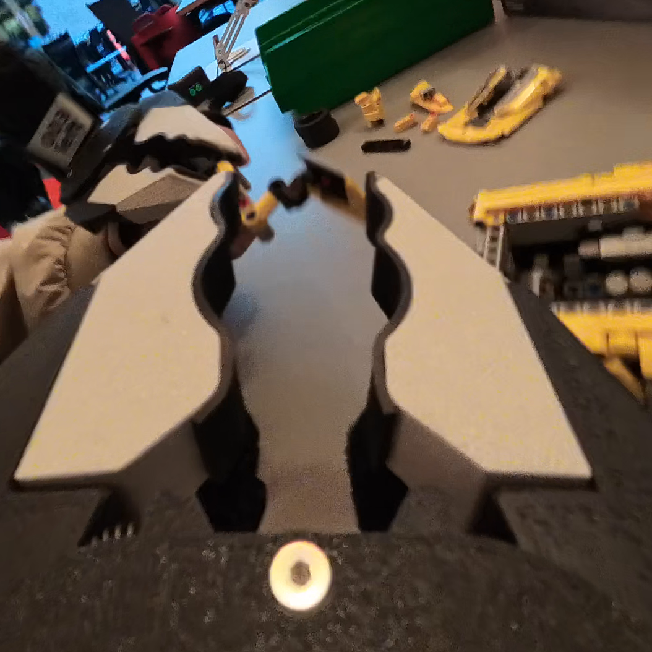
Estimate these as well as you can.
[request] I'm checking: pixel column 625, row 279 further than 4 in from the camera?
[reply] yes
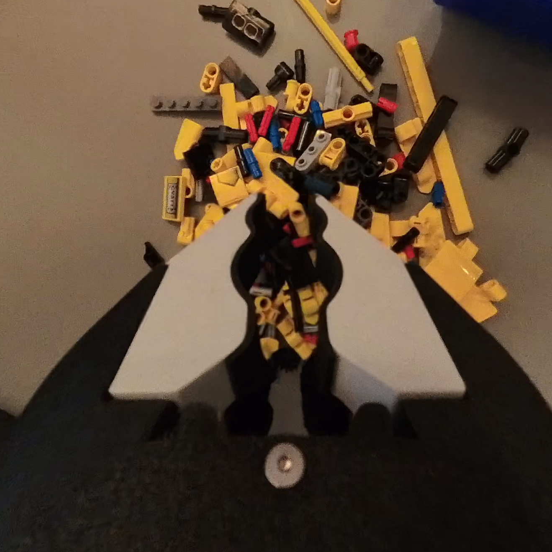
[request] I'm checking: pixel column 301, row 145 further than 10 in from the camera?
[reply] no
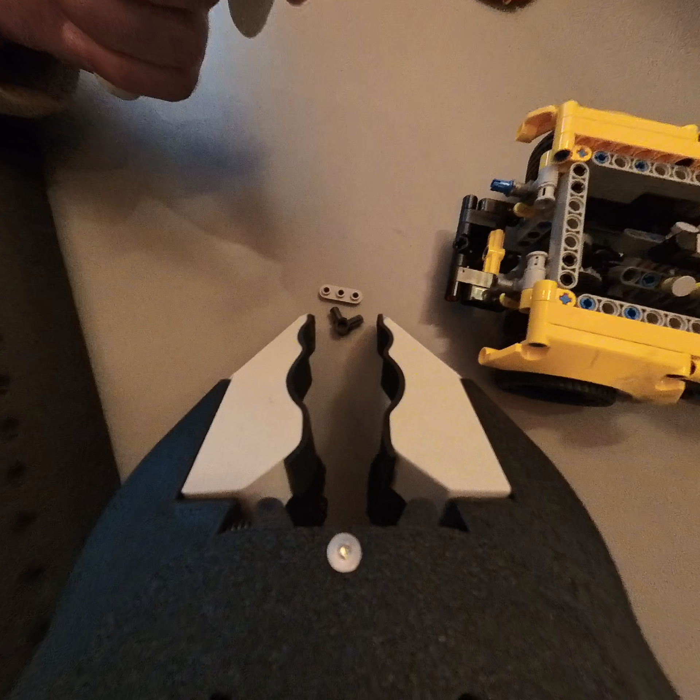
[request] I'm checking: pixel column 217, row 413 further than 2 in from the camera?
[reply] yes
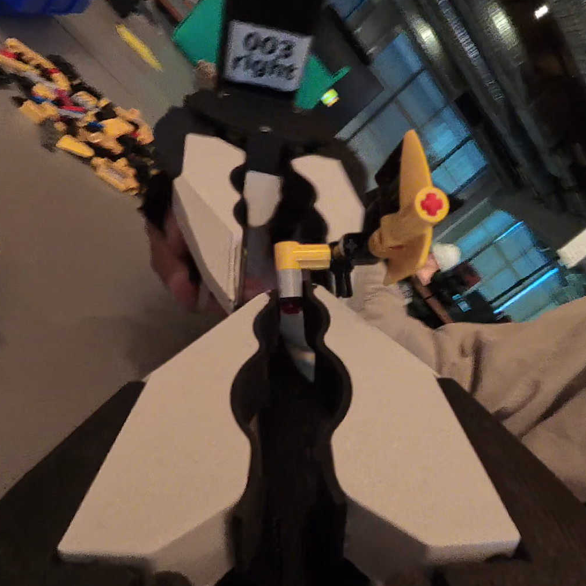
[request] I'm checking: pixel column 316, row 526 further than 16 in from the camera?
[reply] no
